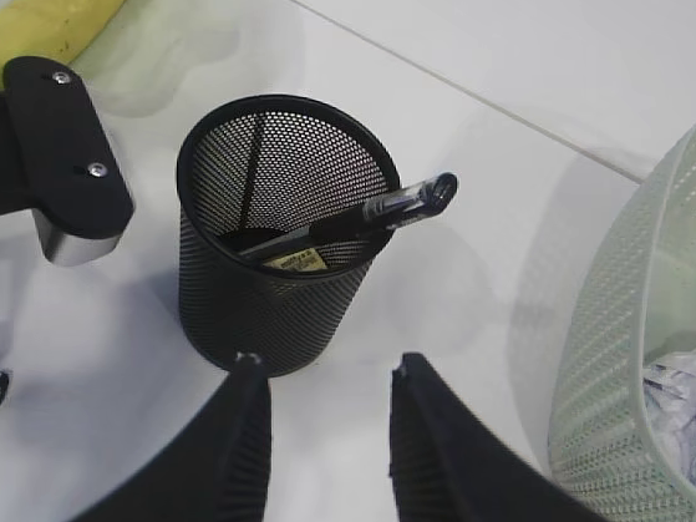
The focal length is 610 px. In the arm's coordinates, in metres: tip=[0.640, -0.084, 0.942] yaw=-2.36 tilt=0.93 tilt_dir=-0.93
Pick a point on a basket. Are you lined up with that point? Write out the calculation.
Basket: at (625, 330)
Going straight down, the gripper lands at: (255, 483)
Gap right in the picture ≈ 0.137 m
Gap up in the picture ≈ 0.047 m
Picture right, in the arm's axes = (cos(yaw), sin(yaw)) = (cos(-2.36), sin(-2.36)) = (-0.710, -0.704)
Picture up, in the arm's axes = (-sin(yaw), cos(yaw)) = (0.704, -0.710)
Move = gap right × picture right + gap up × picture up = 0.137 × (-0.710, -0.704) + 0.047 × (0.704, -0.710) = (-0.064, -0.130) m
Target = tip + move = (0.640, -0.084) + (-0.064, -0.130) = (0.576, -0.214) m
Distance to move = √((-0.064)² + (-0.130)²) = 0.145 m
Lined up (within 0.02 m)? 0.145 ≥ 0.02, so no
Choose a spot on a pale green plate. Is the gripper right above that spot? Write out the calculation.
Pale green plate: at (172, 44)
Going straight down, the gripper lands at: (255, 483)
Gap right in the picture ≈ -0.061 m
Gap up in the picture ≈ 0.259 m
Picture right, in the arm's axes = (cos(yaw), sin(yaw)) = (cos(-2.36), sin(-2.36)) = (-0.710, -0.704)
Picture up, in the arm's axes = (-sin(yaw), cos(yaw)) = (0.704, -0.710)
Move = gap right × picture right + gap up × picture up = -0.061 × (-0.710, -0.704) + 0.259 × (0.704, -0.710) = (0.226, -0.141) m
Target = tip + move = (0.640, -0.084) + (0.226, -0.141) = (0.866, -0.225) m
Distance to move = √(0.226² + (-0.141)²) = 0.266 m
Lined up (within 0.02 m)? 0.266 ≥ 0.02, so no
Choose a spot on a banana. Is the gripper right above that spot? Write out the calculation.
Banana: at (52, 11)
Going straight down, the gripper lands at: (255, 483)
Gap right in the picture ≈ -0.119 m
Gap up in the picture ≈ 0.232 m
Picture right, in the arm's axes = (cos(yaw), sin(yaw)) = (cos(-2.36), sin(-2.36)) = (-0.710, -0.704)
Picture up, in the arm's axes = (-sin(yaw), cos(yaw)) = (0.704, -0.710)
Move = gap right × picture right + gap up × picture up = -0.119 × (-0.710, -0.704) + 0.232 × (0.704, -0.710) = (0.248, -0.081) m
Target = tip + move = (0.640, -0.084) + (0.248, -0.081) = (0.888, -0.165) m
Distance to move = √(0.248² + (-0.081)²) = 0.261 m
Lined up (within 0.02 m)? 0.261 ≥ 0.02, so no
